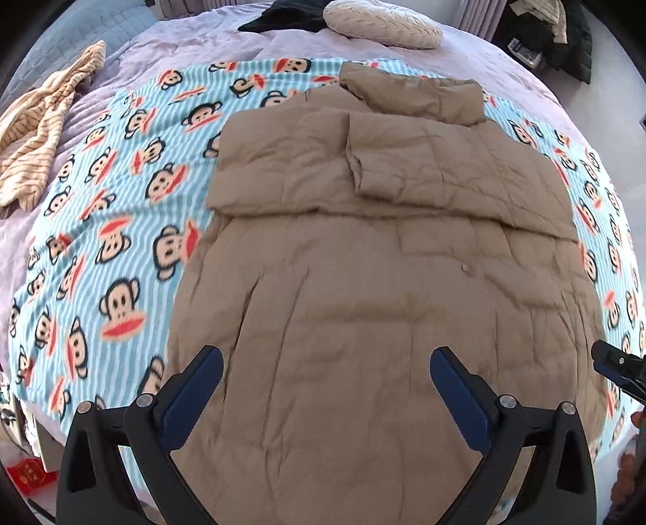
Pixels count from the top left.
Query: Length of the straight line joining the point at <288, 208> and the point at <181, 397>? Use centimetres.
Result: 20.1 centimetres.
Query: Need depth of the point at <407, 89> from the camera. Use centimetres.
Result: 27.2 centimetres.
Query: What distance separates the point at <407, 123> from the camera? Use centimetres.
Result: 25.8 centimetres.
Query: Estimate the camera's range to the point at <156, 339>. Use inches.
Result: 8.4 inches.
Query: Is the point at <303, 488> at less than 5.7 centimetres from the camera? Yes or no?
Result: No.
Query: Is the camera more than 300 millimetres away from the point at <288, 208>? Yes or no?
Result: No.
